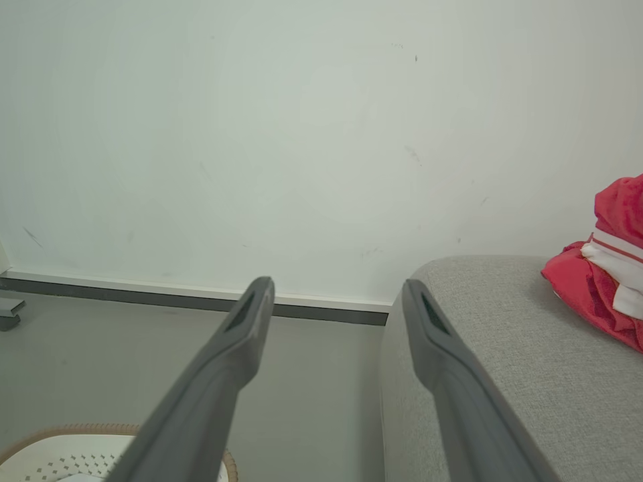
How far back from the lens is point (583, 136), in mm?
Roughly 589 mm.
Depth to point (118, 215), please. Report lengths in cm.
Roughly 79.1 cm.
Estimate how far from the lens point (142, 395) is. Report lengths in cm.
Roughly 63.4 cm.
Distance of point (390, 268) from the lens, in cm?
Roughly 76.4 cm.
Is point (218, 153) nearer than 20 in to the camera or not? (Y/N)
N.
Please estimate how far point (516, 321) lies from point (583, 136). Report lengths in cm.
Roughly 48.6 cm.
